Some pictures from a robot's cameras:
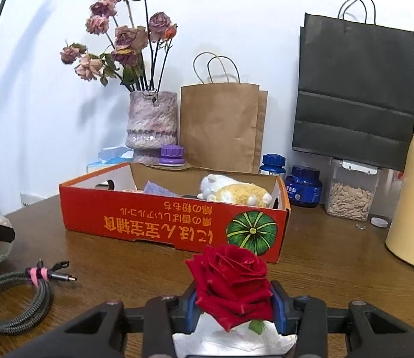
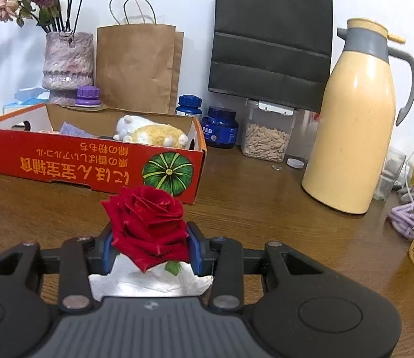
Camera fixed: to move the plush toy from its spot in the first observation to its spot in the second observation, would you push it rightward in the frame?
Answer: no
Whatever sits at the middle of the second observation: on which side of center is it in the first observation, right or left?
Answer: right
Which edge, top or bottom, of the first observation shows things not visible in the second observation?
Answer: top
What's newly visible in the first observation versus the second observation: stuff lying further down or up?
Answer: up
